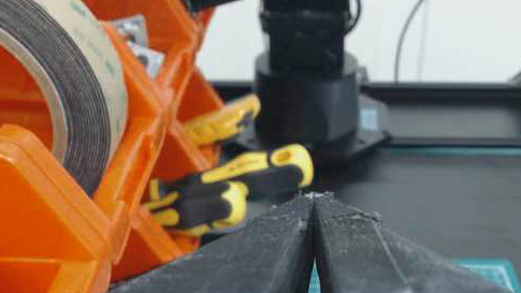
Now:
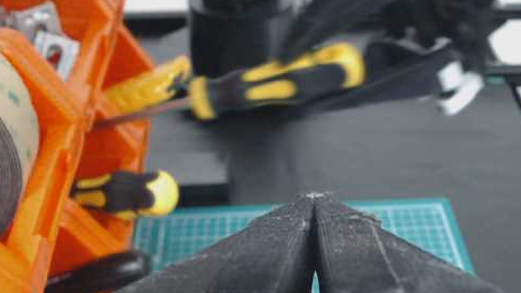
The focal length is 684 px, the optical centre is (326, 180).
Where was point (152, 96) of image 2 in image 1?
[222, 130]
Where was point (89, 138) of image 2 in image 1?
[161, 162]
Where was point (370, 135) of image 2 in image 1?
[429, 198]
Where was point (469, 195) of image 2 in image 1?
out of view
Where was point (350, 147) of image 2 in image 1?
[409, 208]
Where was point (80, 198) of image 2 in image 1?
[149, 212]
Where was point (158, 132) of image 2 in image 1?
hidden
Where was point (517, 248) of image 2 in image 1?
out of view
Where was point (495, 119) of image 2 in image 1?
out of view
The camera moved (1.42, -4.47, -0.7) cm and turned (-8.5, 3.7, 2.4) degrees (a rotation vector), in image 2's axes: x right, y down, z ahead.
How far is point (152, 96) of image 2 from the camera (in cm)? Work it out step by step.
Same point in image 1: (222, 130)
Lens distortion: small
With the camera's turn undone = (222, 130) rotated by (8.5, -3.7, -2.4) degrees = (169, 30)
Shift in y = 30 − 96 = -66 px
Pixels from centre = 30 − 180 = -150 px
Depth = (focal length × move down − pixels from centre × move ahead) / shift = (684 × (-4.47) − (-150) × (-0.7)) / (-66) = (-3057.48 − 105) / (-66) = -3162.48 / (-66) = 47.9 cm
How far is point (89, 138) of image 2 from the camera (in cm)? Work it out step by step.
Same point in image 1: (161, 162)
Lens distortion: small
With the camera's turn undone = (161, 162) rotated by (8.5, -3.7, -2.4) degrees = (108, 66)
Shift in y = 66 − 138 = -72 px
Pixels from centre = 66 − 180 = -114 px
Depth = (focal length × move down − pixels from centre × move ahead) / shift = (684 × (-4.47) − (-114) × (-0.7)) / (-72) = (-3057.48 − 79.8) / (-72) = -3137.28 / (-72) = 43.6 cm
